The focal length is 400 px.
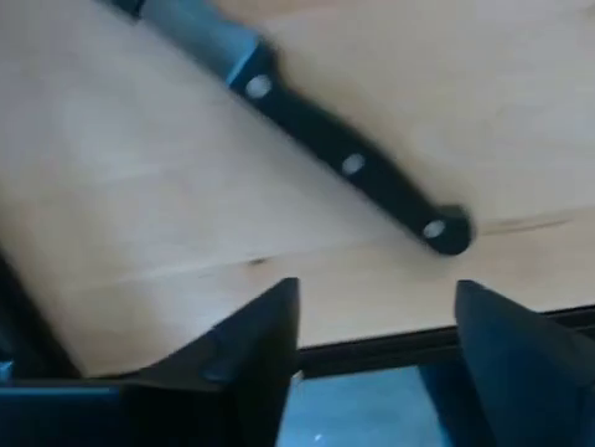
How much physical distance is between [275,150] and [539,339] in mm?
113

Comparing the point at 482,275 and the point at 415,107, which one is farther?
the point at 482,275

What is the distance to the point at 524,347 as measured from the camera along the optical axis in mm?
65

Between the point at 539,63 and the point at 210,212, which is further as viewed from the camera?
the point at 210,212

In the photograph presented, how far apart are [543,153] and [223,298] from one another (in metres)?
0.150

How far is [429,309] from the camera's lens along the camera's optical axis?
185 millimetres

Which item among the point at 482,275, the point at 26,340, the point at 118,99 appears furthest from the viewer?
the point at 26,340

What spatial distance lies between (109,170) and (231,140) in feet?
0.167

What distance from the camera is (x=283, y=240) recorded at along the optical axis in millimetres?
173

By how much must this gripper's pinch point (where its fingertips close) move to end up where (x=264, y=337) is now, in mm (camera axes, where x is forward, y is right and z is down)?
(-37, -27, 0)

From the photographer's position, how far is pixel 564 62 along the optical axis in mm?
127

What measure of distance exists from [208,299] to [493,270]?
13.2cm

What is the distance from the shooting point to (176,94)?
14.8 cm

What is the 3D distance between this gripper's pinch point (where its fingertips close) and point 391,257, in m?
0.068

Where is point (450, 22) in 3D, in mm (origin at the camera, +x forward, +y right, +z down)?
(126, 50, -65)

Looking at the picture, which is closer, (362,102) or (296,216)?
(362,102)

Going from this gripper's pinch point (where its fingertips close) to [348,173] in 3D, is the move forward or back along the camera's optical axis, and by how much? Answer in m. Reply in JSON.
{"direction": "forward", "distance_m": 0.039}

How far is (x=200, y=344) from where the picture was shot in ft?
0.226

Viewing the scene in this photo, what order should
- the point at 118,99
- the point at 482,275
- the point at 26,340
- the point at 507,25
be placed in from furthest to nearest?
the point at 26,340, the point at 482,275, the point at 118,99, the point at 507,25

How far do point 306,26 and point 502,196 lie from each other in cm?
9.8

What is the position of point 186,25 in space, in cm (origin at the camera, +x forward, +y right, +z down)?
(13.3, -3.5, -6.3)

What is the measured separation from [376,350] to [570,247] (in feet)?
0.333

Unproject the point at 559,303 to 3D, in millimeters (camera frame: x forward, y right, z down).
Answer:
(176, 123, 38)

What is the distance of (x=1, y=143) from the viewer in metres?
0.165

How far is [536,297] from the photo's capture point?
175 mm

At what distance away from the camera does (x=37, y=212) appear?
0.586 ft

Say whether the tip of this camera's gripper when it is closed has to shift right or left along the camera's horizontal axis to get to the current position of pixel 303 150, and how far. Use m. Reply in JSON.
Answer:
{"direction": "left", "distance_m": 0.019}
